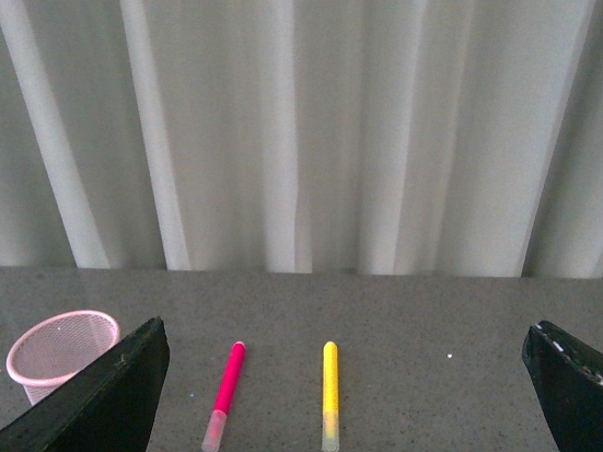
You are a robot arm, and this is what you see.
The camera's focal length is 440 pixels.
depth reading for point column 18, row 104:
61 cm
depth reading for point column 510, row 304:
58 cm
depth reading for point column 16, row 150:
63 cm
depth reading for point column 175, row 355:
50 cm
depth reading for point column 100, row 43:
55 cm
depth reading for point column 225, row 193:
64 cm
